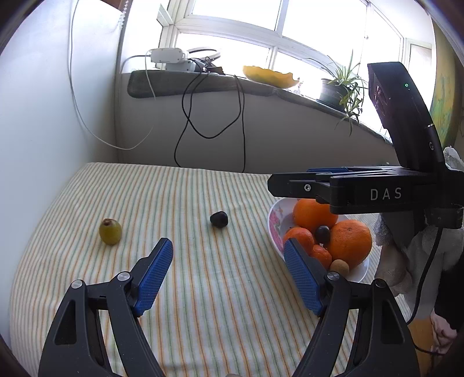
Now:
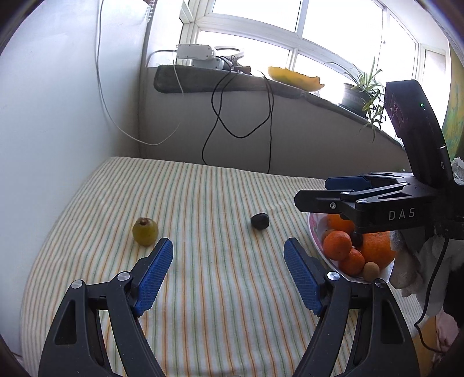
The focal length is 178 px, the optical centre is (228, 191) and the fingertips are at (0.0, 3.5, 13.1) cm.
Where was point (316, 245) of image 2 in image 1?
[274, 243]
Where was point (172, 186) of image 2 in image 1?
[139, 188]
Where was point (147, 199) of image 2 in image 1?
[115, 201]
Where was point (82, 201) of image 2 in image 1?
[59, 206]
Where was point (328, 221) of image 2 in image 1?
[293, 217]
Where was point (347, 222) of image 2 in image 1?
[317, 212]
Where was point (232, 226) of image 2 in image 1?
[191, 225]
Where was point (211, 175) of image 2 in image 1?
[177, 176]
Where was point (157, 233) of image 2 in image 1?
[121, 233]
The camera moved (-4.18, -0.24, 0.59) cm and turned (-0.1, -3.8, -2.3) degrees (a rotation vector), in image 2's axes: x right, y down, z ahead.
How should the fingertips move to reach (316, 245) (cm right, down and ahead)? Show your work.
In image 1: (274, 243)
Lens distortion: too large to triangulate
Depth ≈ 19.0 cm
Right of the camera ≈ 10.7 cm
Down from the camera ≈ 6.4 cm
Offset = (right, down, depth) - fingertips = (10.7, 6.4, 19.0) - (0.0, 3.5, 13.1) = (10.7, 2.9, 5.9) cm
Would the fingertips close on that exact spot? no
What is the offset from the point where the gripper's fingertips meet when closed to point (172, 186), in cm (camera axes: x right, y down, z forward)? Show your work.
In image 1: (139, 188)
Lens distortion: too large to triangulate
Depth ≈ 28.2 cm
Right of the camera ≈ -9.2 cm
Down from the camera ≈ -0.9 cm
Offset = (right, down, depth) - fingertips = (-9.2, -0.9, 28.2) - (0.0, 3.5, 13.1) = (-9.2, -4.4, 15.1) cm
Would the fingertips close on that exact spot? no
